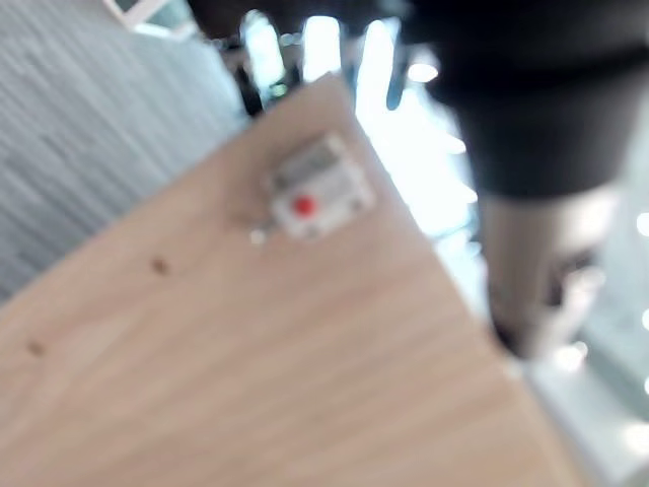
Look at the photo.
[INFO] the spot at pixel (431, 272) depth (meters): 0.136
[INFO] proximity winner the spot at pixel (184, 284) vs the spot at pixel (241, 462): spot at pixel (184, 284)
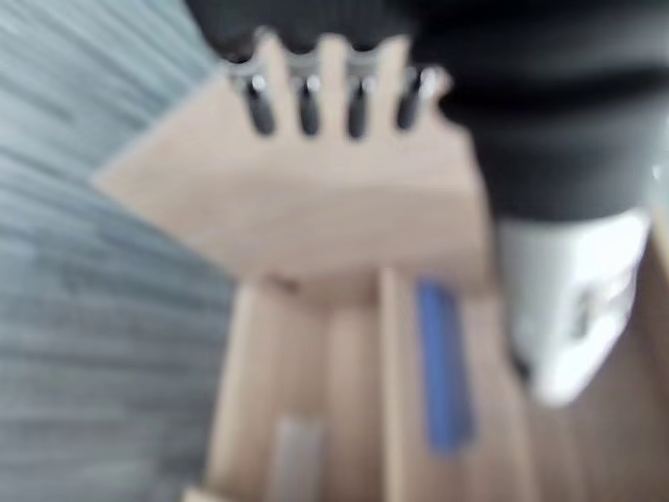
[INFO] the spot at pixel (455, 115) depth (meters): 0.061
[INFO] proximity winner the spot at pixel (434, 271) vs the spot at pixel (319, 257): spot at pixel (434, 271)
